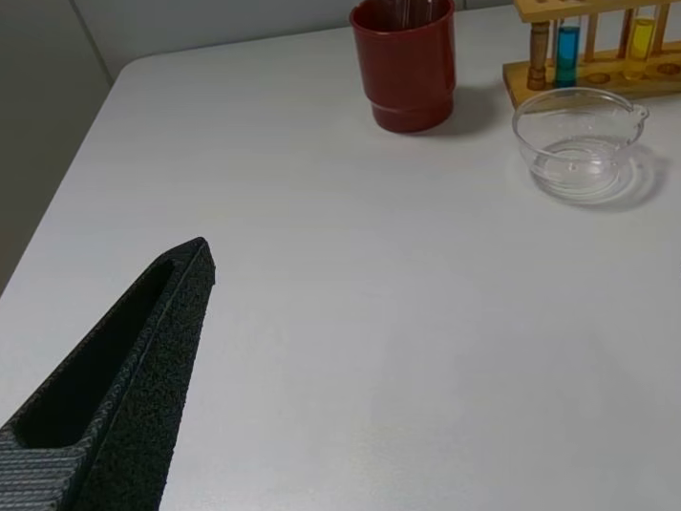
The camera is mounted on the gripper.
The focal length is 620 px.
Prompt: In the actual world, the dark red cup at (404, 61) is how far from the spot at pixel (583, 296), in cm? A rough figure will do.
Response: 22

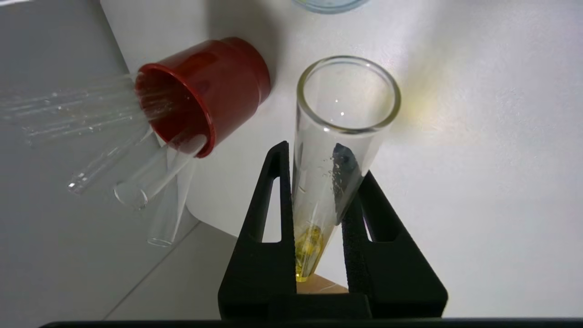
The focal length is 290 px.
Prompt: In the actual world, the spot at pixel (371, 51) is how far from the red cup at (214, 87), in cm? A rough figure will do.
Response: 12

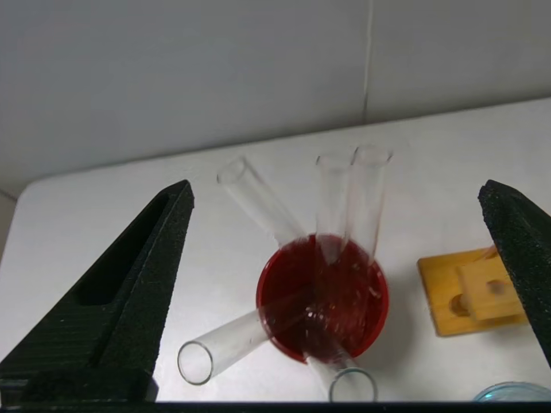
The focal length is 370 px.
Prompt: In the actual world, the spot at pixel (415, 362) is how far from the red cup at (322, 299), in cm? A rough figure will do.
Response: 10

